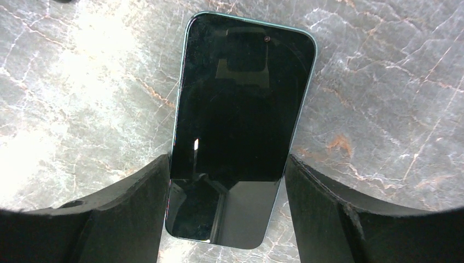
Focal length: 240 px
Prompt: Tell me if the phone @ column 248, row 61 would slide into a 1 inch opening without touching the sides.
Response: No.

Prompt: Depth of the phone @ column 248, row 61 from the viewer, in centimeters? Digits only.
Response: 13.1

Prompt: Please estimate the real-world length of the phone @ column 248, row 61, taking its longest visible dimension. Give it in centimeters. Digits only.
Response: 14.5

